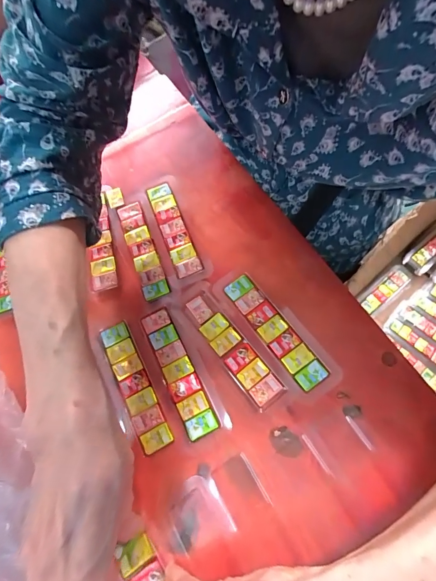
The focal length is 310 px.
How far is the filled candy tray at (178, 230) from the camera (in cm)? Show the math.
Edges: (156, 185), (191, 275)
Real span ≈ 10.4 cm
Span in the image = √((191 − 156)² + (275 − 185)²) = 97 px
Distance = focal length × real span / span in the image = 310 × 10.4 / 97 = 33.2 cm
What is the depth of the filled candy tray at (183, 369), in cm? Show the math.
Edges: (158, 310), (210, 432)
Real span ≈ 12.0 cm
Span in the image = √((210 − 158)² + (432 − 310)²) = 133 px
Distance = focal length × real span / span in the image = 310 × 12.0 / 133 = 28.0 cm
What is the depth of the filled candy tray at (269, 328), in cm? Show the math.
Edges: (226, 276), (324, 391)
Real span ≈ 14.0 cm
Span in the image = √((324 − 226)² + (391 − 276)²) = 151 px
Distance = focal length × real span / span in the image = 310 × 14.0 / 151 = 28.7 cm
